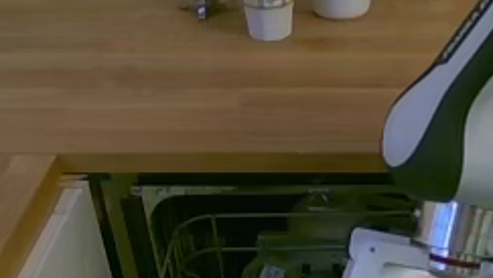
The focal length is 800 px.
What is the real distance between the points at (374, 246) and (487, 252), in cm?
10.8
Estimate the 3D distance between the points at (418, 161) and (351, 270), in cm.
17.3
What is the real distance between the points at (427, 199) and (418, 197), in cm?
0.7
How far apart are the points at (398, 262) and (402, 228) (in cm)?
3.4
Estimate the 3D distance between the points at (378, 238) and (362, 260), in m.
0.026
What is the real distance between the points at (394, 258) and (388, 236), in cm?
2.4
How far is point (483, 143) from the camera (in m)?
0.629
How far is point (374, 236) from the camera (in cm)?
77.3
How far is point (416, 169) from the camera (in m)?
0.634
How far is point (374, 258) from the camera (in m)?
0.767
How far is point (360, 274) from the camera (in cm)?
76.7
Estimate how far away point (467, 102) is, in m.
0.606
